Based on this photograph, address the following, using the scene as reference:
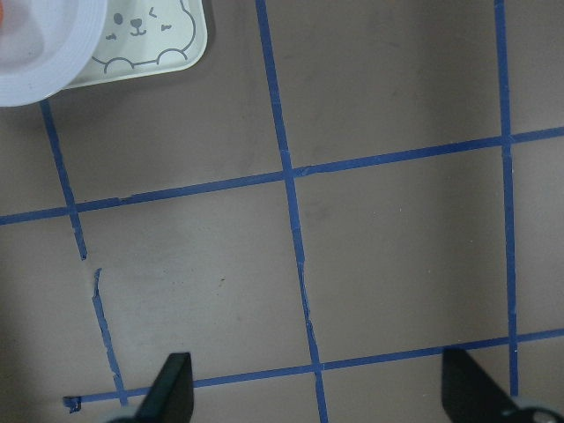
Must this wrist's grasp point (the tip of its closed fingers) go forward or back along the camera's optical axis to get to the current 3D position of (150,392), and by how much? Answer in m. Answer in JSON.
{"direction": "back", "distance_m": 0.042}

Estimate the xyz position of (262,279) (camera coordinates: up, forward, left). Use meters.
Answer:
(-0.079, 0.475, 0.025)

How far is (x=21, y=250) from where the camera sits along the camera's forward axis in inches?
18.32

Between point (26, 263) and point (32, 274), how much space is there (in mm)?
14

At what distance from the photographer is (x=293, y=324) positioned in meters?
0.487

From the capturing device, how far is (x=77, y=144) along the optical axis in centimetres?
44.1

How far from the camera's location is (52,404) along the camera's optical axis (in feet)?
1.665

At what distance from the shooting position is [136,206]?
45.5cm

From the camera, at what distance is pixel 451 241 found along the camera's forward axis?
465mm

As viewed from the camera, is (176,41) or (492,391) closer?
(492,391)

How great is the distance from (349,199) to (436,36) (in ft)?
0.619

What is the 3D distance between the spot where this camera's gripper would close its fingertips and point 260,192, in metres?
0.306

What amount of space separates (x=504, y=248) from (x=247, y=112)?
1.071ft

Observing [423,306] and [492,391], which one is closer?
[492,391]

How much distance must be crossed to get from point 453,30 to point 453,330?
0.336 meters

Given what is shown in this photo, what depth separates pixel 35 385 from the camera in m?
0.502

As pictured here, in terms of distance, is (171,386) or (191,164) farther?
(191,164)

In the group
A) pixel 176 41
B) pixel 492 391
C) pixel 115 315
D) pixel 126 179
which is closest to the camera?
pixel 492 391

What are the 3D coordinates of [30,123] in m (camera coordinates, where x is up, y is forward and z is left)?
(0.094, 0.437, 0.271)

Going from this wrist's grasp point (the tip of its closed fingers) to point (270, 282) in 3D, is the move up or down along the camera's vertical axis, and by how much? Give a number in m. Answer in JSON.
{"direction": "down", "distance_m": 0.025}

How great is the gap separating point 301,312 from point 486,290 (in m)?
0.217

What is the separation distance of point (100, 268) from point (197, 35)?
0.911 feet

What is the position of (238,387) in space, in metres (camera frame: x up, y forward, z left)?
(-0.216, 0.504, 0.056)

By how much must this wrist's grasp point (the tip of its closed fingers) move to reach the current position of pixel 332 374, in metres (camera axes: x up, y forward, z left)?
(-0.141, 0.341, -0.048)

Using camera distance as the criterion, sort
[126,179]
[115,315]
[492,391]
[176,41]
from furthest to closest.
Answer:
1. [115,315]
2. [126,179]
3. [176,41]
4. [492,391]

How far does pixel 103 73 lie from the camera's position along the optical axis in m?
0.423

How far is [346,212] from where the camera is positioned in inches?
18.03
